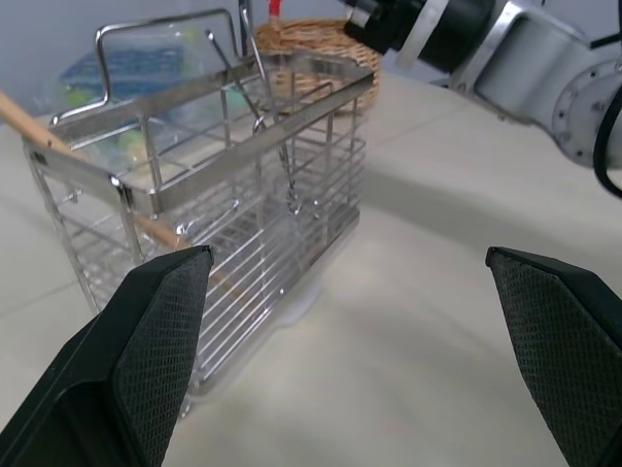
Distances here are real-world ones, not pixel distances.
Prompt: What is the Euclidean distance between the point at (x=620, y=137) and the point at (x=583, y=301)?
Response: 175 millimetres

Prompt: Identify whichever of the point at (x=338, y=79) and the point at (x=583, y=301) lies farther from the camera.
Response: the point at (x=338, y=79)

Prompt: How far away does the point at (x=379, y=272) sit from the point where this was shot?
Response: 321 millimetres

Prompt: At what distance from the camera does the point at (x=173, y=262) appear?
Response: 83 millimetres

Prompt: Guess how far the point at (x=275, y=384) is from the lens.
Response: 240 millimetres

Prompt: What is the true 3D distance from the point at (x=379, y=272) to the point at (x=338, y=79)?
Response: 148 millimetres

